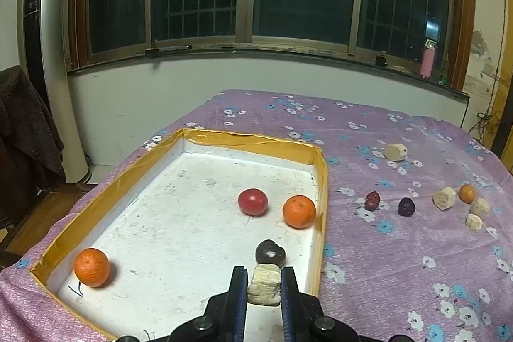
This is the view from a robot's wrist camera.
In an unaltered print of this photo, which half, left or right, should you tell a friend to check for the part of the purple flowered cloth at (x=431, y=279)?
right
Moving the purple flowered cloth at (x=431, y=279) the least distance sideways to touch a side border, which border, left or right, would it touch?
right
